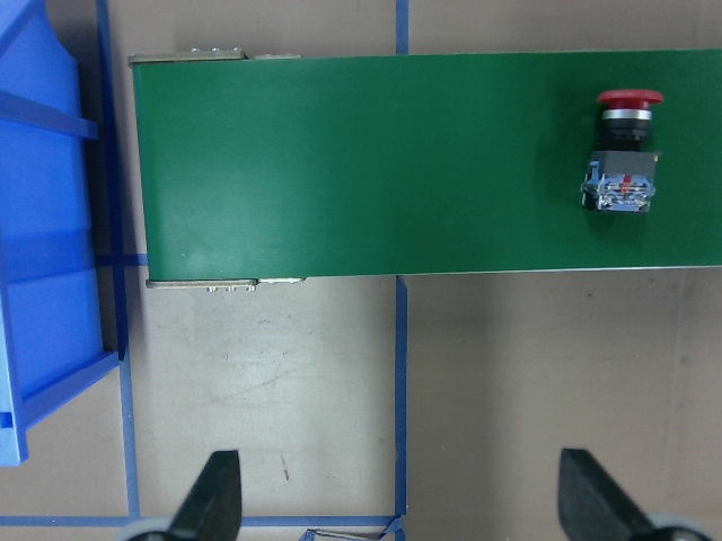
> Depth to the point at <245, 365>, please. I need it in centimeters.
around 45.4 centimeters
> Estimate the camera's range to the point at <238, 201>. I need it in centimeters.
around 36.8 centimeters
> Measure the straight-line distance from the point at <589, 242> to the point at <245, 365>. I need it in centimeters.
around 29.4 centimeters
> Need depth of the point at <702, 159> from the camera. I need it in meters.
around 0.367 meters
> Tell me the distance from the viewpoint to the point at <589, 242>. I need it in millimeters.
around 373 millimeters
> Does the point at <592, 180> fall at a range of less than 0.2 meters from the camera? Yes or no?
no
